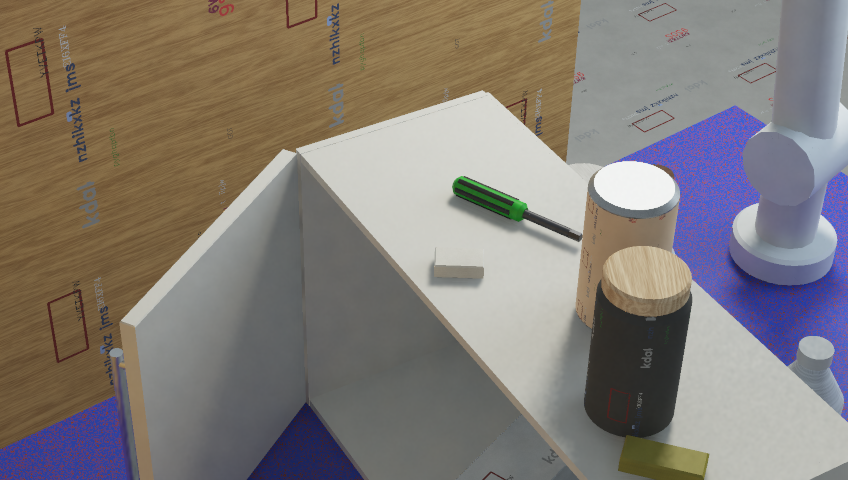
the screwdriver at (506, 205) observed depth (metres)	1.31
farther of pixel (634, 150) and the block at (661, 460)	pixel (634, 150)
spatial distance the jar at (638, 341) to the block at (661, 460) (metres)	0.09
